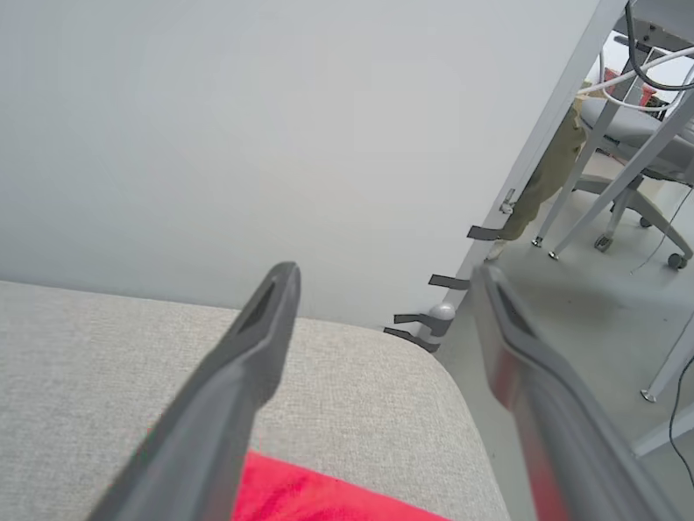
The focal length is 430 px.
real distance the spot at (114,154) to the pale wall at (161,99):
0.09 m
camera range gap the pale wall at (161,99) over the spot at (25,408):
0.19 m
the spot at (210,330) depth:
0.37 m
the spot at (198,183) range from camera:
0.51 m
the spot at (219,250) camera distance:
0.57 m
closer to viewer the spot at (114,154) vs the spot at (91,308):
the spot at (91,308)
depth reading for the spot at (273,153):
0.49 m
